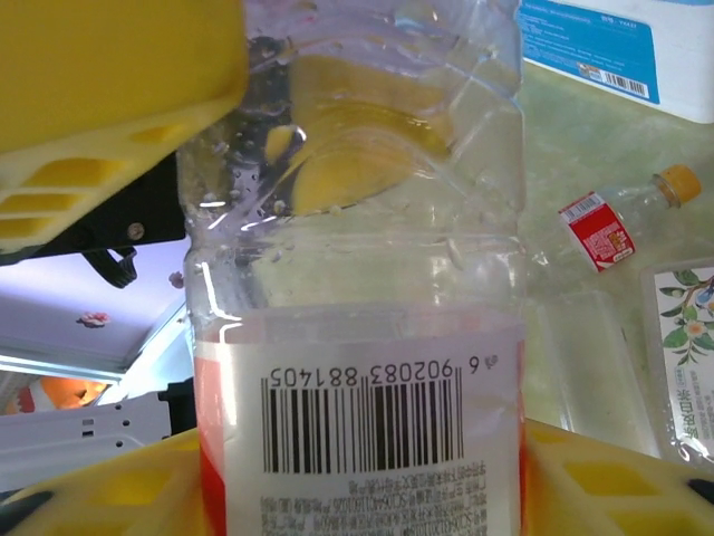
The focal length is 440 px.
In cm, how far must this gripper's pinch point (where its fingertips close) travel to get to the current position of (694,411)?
27.6

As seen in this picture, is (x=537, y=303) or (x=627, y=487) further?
(x=537, y=303)

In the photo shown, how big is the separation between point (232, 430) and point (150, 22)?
0.054 meters

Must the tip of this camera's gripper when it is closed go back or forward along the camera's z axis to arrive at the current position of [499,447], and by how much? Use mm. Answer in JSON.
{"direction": "back", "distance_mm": 30}

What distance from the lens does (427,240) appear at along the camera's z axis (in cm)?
6.6

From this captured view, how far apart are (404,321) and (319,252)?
0.016 m

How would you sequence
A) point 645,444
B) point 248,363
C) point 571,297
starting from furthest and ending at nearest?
point 571,297
point 645,444
point 248,363

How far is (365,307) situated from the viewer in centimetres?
6.1

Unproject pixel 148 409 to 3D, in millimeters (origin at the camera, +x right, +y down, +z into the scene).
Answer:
(-195, 129, 398)

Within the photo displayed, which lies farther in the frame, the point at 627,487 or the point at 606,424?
the point at 606,424

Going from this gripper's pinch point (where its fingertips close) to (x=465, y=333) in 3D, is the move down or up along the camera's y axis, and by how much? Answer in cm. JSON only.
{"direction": "up", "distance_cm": 2.7}

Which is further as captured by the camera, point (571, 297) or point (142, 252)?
point (142, 252)

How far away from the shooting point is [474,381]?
6.1cm

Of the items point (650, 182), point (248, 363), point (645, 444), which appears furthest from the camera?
point (650, 182)

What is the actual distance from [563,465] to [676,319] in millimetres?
283

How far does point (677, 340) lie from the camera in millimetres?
284

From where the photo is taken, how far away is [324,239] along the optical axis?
0.064m

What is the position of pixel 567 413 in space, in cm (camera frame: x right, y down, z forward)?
(17.2, 12.0, 35.7)

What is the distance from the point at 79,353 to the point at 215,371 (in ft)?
2.577

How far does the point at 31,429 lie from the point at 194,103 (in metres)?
0.401

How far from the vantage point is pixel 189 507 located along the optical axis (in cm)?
6.1

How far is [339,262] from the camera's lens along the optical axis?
63 mm

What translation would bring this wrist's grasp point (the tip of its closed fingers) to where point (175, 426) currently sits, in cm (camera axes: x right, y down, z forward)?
(-17.4, 11.1, 31.1)

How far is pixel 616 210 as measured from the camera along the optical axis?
34.2 cm

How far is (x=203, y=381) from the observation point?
6.6cm

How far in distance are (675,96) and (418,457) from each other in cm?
42.6

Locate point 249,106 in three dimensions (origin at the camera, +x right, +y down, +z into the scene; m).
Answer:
(-0.017, -0.025, 0.067)
